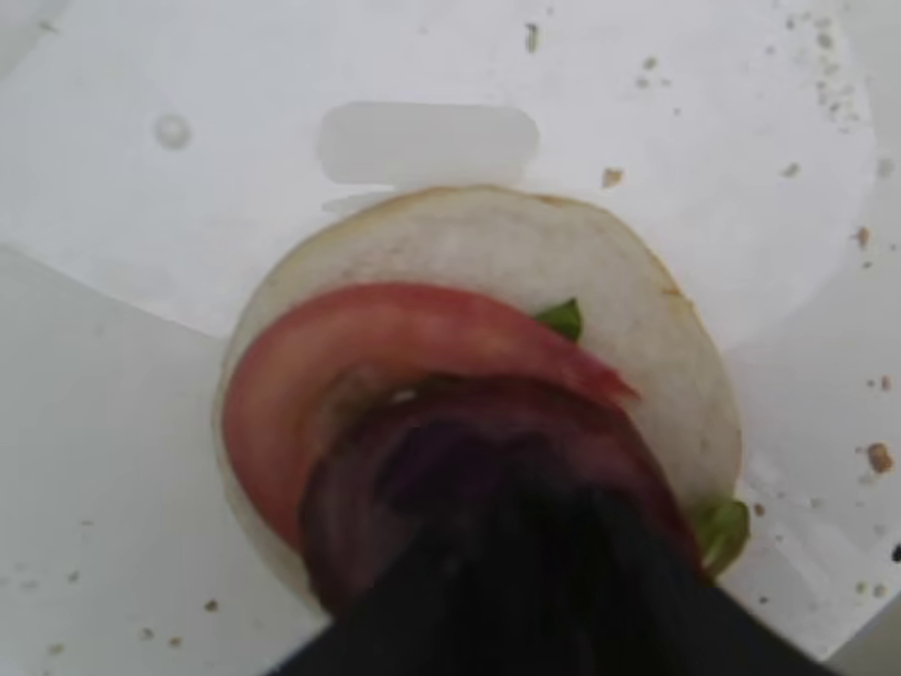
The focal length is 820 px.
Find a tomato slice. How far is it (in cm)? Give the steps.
Position in the image: (357, 343)
Edges: (229, 456), (531, 320)
Size in the image = √((531 - 229)² + (456 - 320)²) = 331 px
Physical size ≈ 5.5 cm
Depth = focal length · physical size / size in the image = 820 · 5.5 / 331 = 13.6 cm
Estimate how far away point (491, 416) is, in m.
0.12
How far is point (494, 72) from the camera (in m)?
0.14
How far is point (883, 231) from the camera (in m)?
0.16
